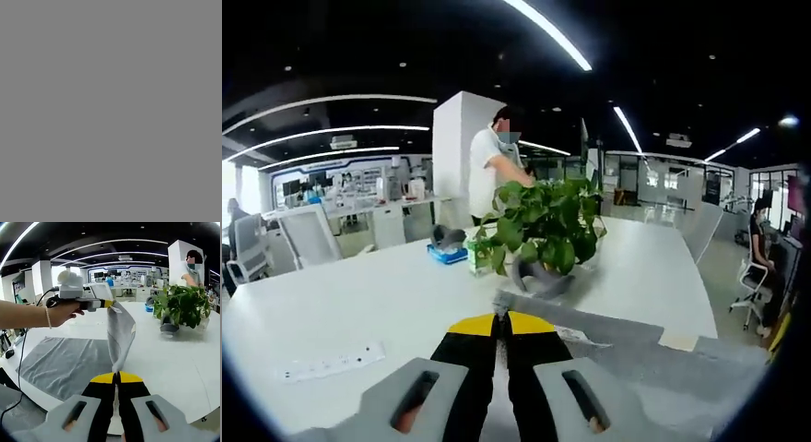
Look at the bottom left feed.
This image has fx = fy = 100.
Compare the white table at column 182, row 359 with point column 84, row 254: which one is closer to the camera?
white table at column 182, row 359
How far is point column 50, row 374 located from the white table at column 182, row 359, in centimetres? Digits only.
55.7
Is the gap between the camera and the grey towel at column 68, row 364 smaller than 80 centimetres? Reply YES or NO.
YES
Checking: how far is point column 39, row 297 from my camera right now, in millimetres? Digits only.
3310
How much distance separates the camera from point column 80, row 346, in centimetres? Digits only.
46.3
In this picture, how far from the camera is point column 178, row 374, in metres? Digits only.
0.268
